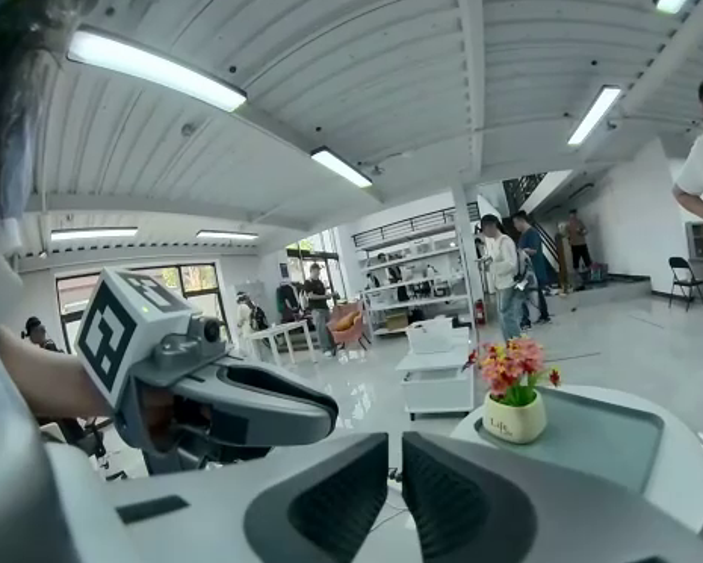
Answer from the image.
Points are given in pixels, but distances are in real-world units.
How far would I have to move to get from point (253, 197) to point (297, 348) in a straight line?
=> 2.84 meters.
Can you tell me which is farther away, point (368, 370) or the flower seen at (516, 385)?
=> Point (368, 370).
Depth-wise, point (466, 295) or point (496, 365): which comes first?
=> Point (496, 365).
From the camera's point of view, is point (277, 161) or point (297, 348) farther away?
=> Point (297, 348).
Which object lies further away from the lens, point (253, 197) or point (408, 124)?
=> Point (253, 197).
